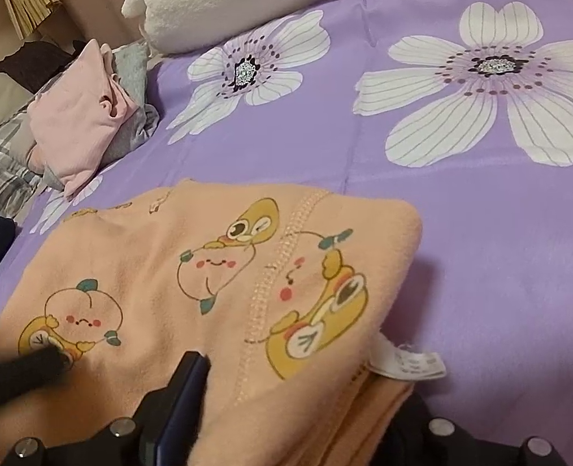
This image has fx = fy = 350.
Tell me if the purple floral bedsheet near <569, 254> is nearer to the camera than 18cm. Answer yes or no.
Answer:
yes
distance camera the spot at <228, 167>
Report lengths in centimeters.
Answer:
25.3cm
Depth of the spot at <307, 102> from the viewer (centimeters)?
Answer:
27.6cm
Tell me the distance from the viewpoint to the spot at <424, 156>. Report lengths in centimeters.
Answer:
16.6cm
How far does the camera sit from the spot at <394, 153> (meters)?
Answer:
0.178m
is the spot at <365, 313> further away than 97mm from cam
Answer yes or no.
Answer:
no
